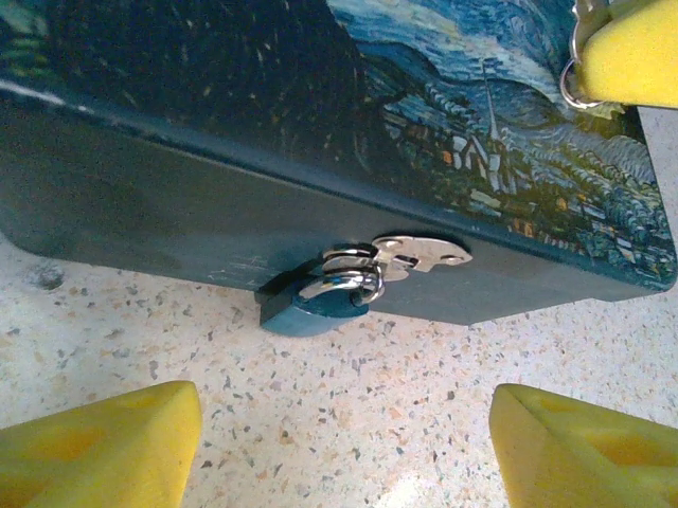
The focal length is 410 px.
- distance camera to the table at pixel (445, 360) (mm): 161
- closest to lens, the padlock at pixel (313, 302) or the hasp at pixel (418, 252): hasp
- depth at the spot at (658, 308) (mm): 257
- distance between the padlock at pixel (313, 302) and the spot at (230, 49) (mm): 67
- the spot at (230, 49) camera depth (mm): 62
